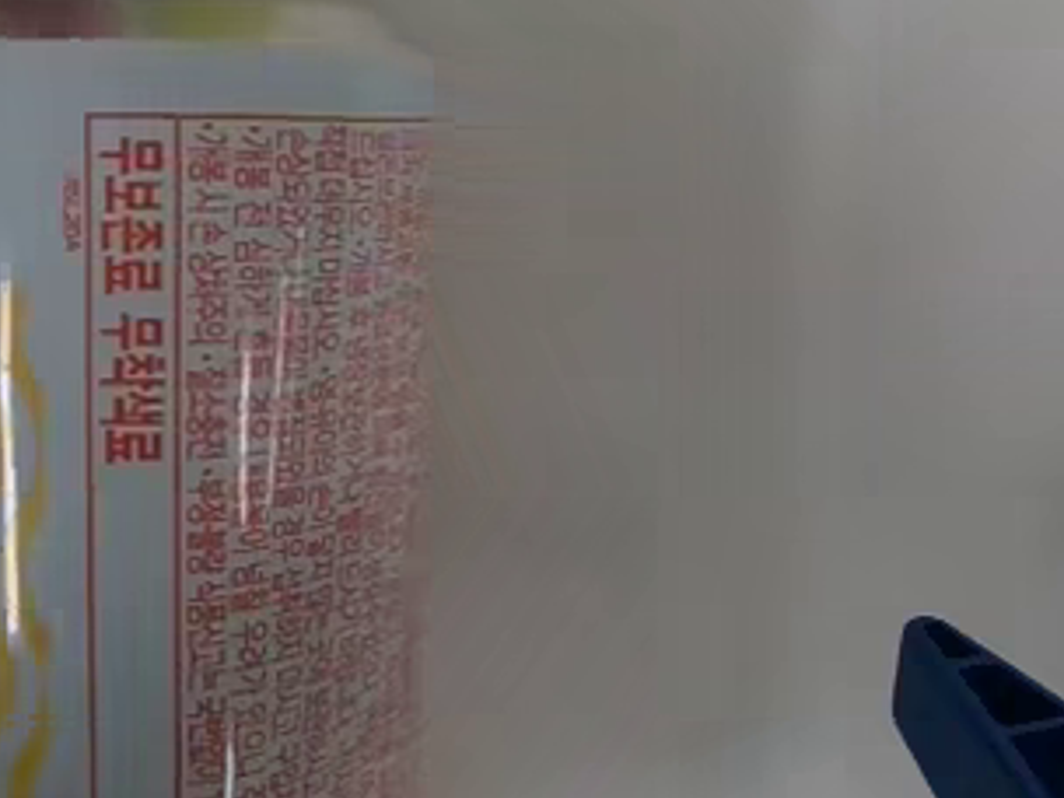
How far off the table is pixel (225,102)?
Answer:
Roughly 2.0 in
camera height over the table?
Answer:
Roughly 6.2 in
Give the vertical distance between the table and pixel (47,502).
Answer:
Roughly 2.1 in
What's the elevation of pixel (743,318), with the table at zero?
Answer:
Roughly 0.0 in
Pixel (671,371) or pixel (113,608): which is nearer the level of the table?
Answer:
Pixel (671,371)
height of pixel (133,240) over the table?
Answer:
Roughly 2.1 in
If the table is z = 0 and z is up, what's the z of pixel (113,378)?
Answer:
Roughly 2.1 in
